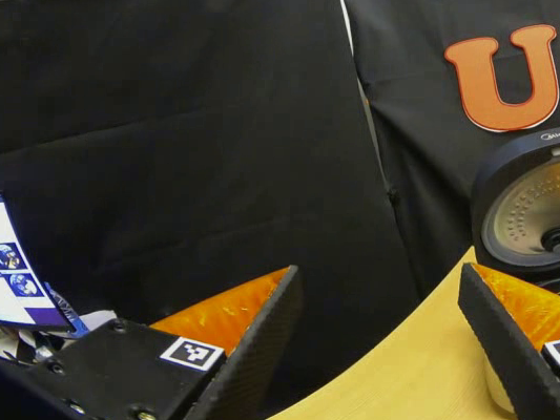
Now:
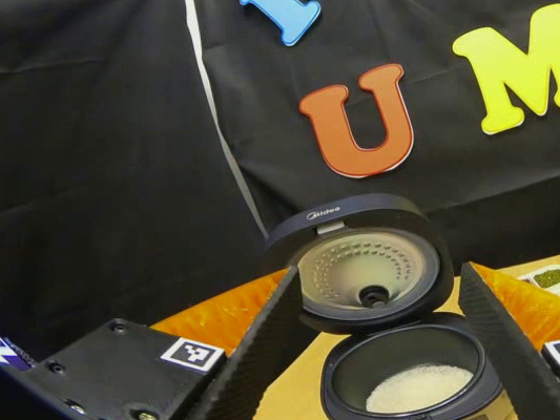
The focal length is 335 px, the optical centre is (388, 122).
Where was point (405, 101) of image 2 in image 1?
[554, 61]
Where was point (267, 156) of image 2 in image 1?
[404, 100]
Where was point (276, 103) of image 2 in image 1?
[420, 48]
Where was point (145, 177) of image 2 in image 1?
[273, 107]
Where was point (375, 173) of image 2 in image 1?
[515, 129]
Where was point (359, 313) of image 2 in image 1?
[533, 258]
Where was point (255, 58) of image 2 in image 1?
[401, 3]
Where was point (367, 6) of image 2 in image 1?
out of view
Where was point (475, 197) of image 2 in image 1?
out of view
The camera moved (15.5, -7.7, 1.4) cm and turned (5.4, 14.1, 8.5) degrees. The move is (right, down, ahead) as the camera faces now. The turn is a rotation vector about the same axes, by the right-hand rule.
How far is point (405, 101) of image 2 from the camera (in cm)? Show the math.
Same point in image 1: (554, 61)
Lens distortion: too large to triangulate
Estimated depth ≈ 83.6 cm
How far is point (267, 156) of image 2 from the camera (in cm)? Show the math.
Same point in image 1: (404, 100)
Lens distortion: too large to triangulate
Estimated depth ≈ 93.2 cm
